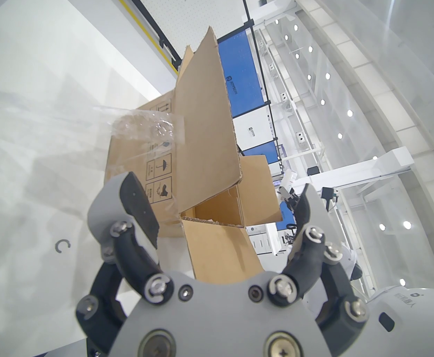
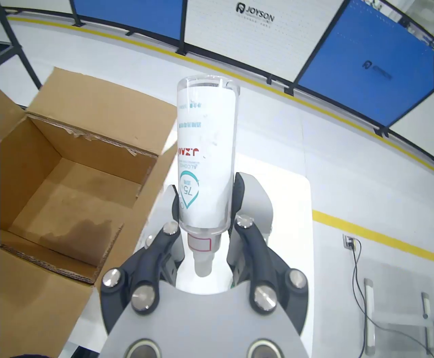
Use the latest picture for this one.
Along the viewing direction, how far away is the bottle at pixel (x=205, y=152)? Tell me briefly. Around 9.3 cm.
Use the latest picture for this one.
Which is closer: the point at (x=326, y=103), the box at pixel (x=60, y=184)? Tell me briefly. The nearer one is the box at pixel (x=60, y=184).
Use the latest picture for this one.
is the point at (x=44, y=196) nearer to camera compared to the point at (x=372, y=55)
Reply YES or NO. YES
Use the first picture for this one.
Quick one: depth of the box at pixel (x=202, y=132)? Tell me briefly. Roughly 20.3 cm.
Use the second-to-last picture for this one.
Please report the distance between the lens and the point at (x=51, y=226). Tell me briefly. Close to 21.7 cm.
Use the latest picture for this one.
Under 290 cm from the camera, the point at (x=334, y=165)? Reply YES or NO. YES
